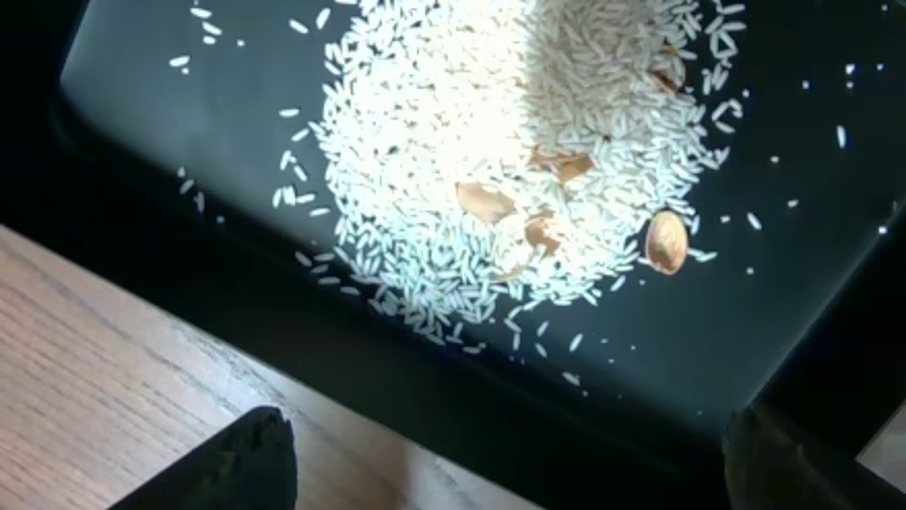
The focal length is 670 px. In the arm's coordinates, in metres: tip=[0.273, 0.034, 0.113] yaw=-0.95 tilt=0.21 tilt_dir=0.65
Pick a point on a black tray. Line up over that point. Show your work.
Black tray: at (56, 151)
Where the gripper would land: (504, 221)
Offset right in the image ~ -0.141 m
Offset up in the image ~ 0.019 m
Image right, in the arm's axes = (cos(yaw), sin(yaw)) = (cos(-0.95), sin(-0.95)) = (0.582, -0.813)
Image up, in the arm's axes = (-sin(yaw), cos(yaw)) = (0.813, 0.582)
Move = offset right * image right + offset up * image up = -0.141 * (0.582, -0.813) + 0.019 * (0.813, 0.582) = (-0.067, 0.126) m
Target = tip + move = (0.273, 0.034) + (-0.067, 0.126) = (0.206, 0.160) m
Length of the move = sqrt((-0.067)**2 + 0.126**2) = 0.143 m
Lined up before moving (within 0.02 m)? 0.143 >= 0.02, so no
